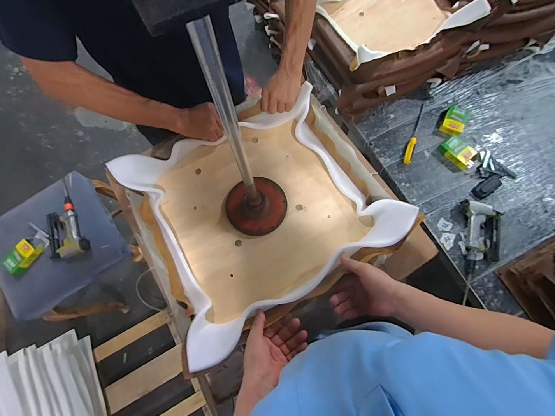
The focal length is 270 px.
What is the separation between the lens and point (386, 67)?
92.8cm

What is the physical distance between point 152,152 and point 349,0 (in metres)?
0.931

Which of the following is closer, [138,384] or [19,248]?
[19,248]

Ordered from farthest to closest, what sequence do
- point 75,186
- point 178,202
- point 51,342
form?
point 51,342 > point 75,186 > point 178,202

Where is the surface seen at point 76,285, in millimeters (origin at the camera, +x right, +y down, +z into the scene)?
(-778, 298, 1045)

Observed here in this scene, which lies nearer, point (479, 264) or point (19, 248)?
point (479, 264)

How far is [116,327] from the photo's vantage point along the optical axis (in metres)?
1.593

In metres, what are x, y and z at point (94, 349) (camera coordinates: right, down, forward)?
(-1.016, 0.785, 1.502)

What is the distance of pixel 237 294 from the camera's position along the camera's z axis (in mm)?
606

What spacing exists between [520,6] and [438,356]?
1.537 metres

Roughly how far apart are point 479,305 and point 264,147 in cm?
88.8

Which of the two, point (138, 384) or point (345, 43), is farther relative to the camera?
point (138, 384)

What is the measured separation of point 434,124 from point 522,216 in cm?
45.5

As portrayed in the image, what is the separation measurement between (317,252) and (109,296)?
1.584 m

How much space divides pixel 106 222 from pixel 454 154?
54.99 inches

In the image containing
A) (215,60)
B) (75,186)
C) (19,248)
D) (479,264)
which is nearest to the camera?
(215,60)

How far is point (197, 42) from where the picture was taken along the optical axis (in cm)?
22.1

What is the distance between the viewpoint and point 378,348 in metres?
0.314

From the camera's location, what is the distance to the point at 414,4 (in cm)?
99.7

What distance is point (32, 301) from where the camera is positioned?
1022 millimetres

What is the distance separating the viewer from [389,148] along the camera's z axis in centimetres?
106.9

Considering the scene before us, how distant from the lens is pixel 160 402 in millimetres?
1518

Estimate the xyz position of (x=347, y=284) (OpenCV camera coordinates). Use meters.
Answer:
(0.146, 0.160, 0.565)
